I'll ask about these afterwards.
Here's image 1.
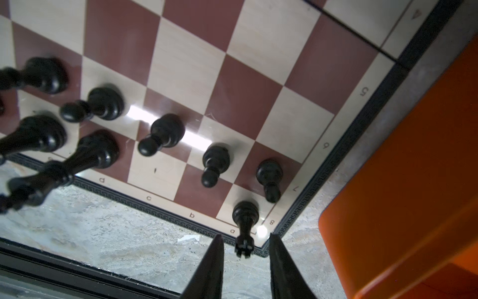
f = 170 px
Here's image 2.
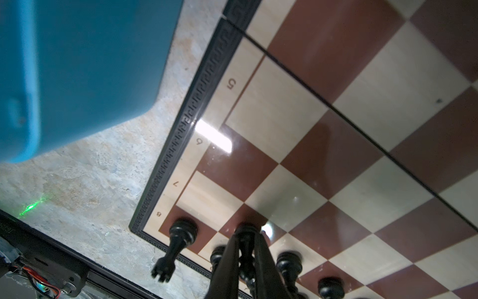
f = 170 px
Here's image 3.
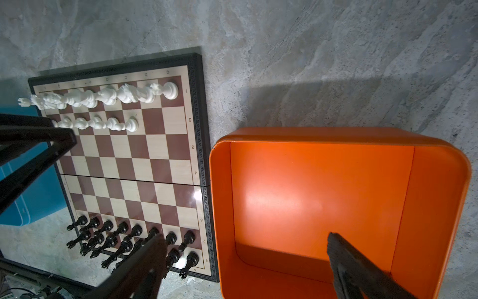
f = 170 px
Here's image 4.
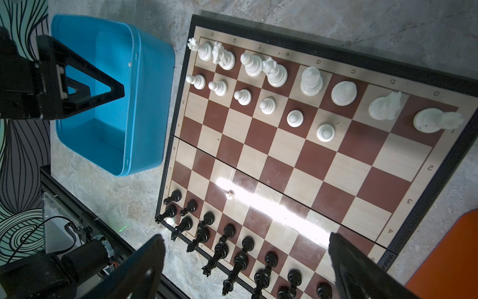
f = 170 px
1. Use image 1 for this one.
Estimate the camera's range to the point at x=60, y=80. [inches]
3 inches
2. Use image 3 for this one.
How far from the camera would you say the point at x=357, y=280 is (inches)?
3 inches
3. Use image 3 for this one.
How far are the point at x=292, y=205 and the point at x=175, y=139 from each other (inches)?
6 inches
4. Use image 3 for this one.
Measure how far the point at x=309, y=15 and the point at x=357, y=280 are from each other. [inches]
7 inches
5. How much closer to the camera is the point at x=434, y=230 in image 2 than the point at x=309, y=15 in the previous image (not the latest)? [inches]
3 inches
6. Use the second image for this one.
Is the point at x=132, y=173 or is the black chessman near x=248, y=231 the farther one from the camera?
the point at x=132, y=173
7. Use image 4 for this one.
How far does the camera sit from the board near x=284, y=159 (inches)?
7 inches
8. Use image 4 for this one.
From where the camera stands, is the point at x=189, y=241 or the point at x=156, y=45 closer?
the point at x=156, y=45
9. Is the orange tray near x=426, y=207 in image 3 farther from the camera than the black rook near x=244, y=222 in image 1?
yes
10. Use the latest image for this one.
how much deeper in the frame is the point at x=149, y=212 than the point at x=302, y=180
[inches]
5 inches
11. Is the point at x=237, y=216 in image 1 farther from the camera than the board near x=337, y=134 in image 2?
yes
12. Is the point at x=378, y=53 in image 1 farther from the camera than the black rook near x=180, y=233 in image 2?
no
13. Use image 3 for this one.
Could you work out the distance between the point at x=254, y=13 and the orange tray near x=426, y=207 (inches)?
9 inches
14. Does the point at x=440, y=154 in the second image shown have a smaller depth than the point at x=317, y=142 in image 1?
yes
